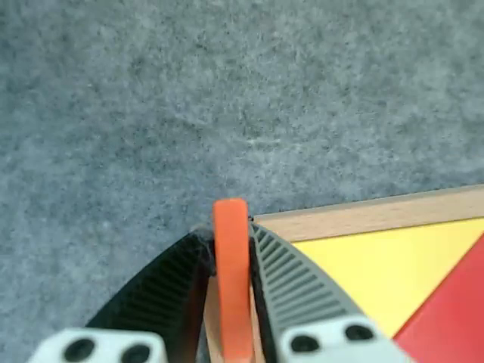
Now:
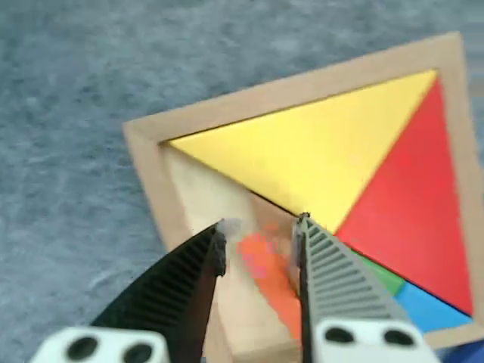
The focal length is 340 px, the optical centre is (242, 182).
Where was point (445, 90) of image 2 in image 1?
out of view
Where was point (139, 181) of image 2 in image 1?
hidden
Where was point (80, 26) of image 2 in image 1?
[160, 159]
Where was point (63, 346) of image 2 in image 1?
on the gripper
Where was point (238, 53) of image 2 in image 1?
[305, 191]
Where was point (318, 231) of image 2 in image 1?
on the gripper
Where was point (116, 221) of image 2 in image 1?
hidden
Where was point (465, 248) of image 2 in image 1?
out of view
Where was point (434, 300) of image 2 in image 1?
out of view
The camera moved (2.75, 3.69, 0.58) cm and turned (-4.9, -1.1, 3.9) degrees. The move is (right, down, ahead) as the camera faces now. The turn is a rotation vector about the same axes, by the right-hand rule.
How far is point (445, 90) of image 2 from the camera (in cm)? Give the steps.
In image 1: out of view, so can't triangulate
Estimated depth ~ 11.7 cm
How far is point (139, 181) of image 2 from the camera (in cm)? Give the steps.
In image 1: hidden, so can't triangulate
Estimated depth ~ 13.2 cm
